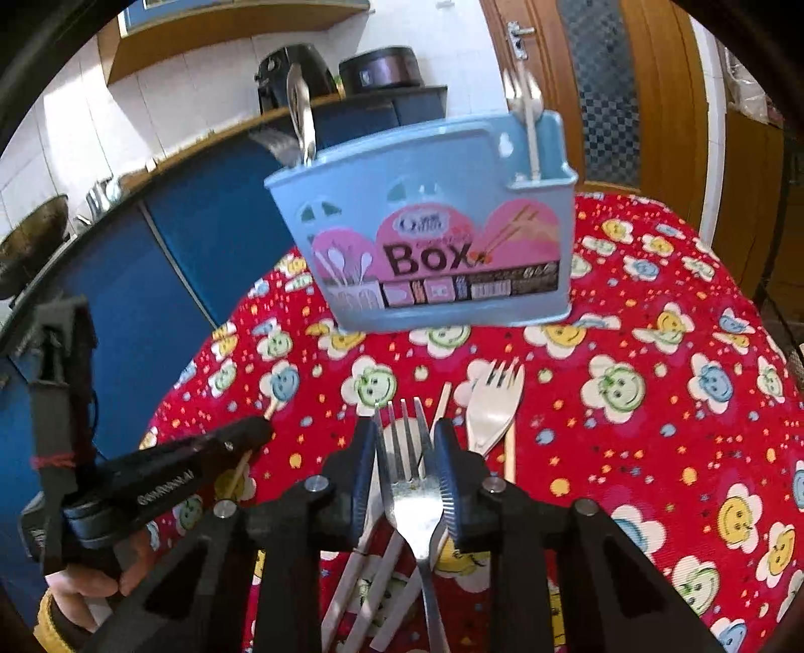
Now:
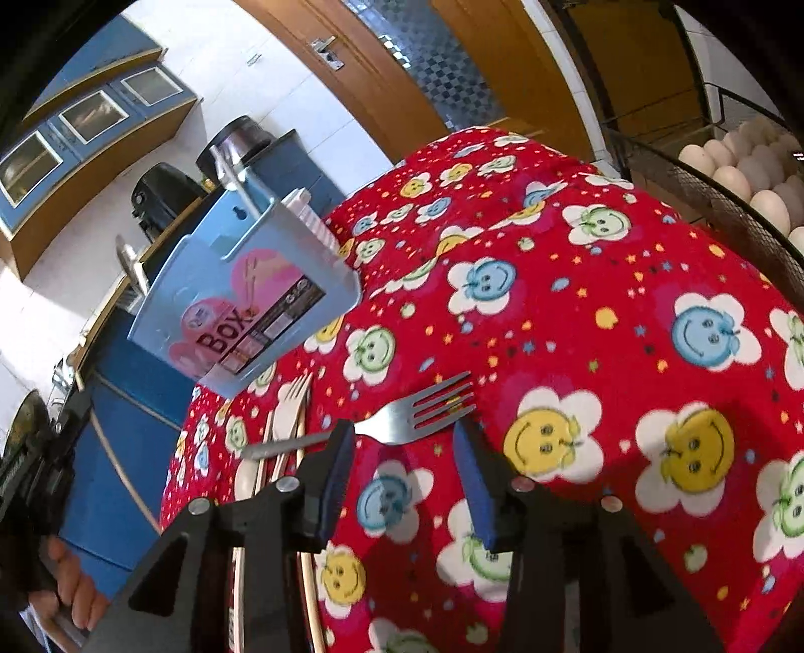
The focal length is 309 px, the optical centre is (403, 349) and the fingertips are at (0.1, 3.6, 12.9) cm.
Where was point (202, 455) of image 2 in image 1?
[282, 381]
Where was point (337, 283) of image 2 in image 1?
[565, 285]
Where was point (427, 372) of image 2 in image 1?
[669, 439]
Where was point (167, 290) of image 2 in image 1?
[384, 166]
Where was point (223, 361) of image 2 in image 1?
[387, 285]
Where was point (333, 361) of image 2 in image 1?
[568, 373]
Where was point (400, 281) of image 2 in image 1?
[648, 334]
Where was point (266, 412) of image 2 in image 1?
[442, 381]
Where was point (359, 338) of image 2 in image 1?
[607, 367]
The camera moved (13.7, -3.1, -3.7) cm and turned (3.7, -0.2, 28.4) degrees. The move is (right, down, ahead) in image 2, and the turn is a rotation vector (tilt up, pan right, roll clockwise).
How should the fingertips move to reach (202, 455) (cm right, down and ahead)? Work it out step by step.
Match in image 1: (282, 381)
Lens distortion: too large to triangulate
Depth ≈ 24.6 cm
Right of the camera ≈ -20.0 cm
Down from the camera ≈ 10.6 cm
From the fingertips = (right, down, depth) - fingertips = (-20.0, 10.6, 24.6) - (0.1, 3.6, 12.9) = (-20.1, 7.0, 11.7) cm
Between the fingers? no
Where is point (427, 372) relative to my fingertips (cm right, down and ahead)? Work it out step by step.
Match in image 1: (669, 439)
Lens distortion: too large to triangulate
Depth ≈ 14.8 cm
Right of the camera = (x - centre x) * depth / focal length = (427 - 403) * 14.8 / 309 = 1.1 cm
Down from the camera = (y - centre y) * depth / focal length = (372 - 349) * 14.8 / 309 = 1.1 cm
From the fingertips = (right, down, depth) - fingertips = (1.1, 1.1, 14.8) - (0.1, 3.6, 12.9) = (1.0, -2.5, 1.9) cm
Between the fingers? no
